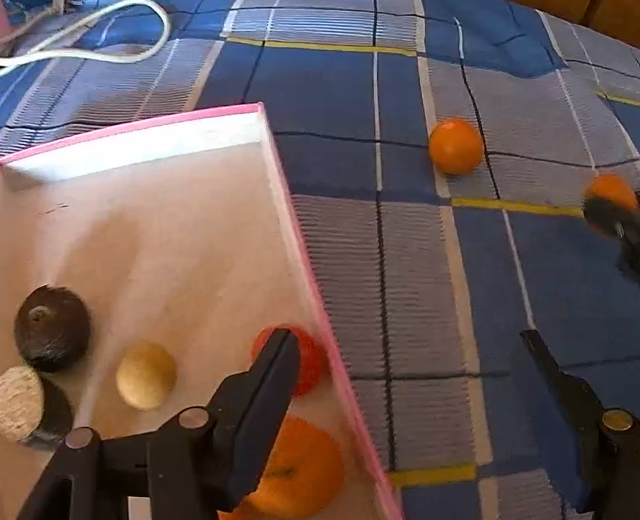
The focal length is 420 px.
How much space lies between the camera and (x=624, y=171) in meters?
0.25

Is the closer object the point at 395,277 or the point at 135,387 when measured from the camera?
the point at 135,387

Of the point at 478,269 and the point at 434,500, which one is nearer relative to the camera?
the point at 434,500

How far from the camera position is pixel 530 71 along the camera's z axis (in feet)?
1.03

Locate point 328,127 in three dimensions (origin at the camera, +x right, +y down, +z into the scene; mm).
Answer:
(4, -88, 267)

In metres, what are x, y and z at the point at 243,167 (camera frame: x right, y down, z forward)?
(-0.046, -0.053, 0.236)

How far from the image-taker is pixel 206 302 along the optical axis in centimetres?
19.5

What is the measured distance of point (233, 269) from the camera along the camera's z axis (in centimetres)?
20.5

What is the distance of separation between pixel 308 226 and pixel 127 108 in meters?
0.17

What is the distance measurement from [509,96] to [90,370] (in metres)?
0.35

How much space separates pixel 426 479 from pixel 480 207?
0.16m

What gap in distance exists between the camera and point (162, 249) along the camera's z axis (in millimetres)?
209

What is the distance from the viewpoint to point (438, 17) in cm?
32.3

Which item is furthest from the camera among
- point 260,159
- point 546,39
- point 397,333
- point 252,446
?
point 546,39

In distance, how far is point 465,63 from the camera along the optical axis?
312 mm

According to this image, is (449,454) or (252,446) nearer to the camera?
(252,446)

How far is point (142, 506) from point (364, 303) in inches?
5.67

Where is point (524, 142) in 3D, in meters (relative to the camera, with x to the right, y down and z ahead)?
(0.149, -0.086, 0.271)

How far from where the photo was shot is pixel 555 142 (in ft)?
0.90

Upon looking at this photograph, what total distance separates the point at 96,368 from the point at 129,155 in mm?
126

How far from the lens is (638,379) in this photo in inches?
6.85

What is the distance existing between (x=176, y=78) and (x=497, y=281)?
26.7 centimetres

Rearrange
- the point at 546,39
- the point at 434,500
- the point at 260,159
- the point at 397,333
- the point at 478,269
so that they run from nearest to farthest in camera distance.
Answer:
the point at 434,500 < the point at 397,333 < the point at 478,269 < the point at 260,159 < the point at 546,39
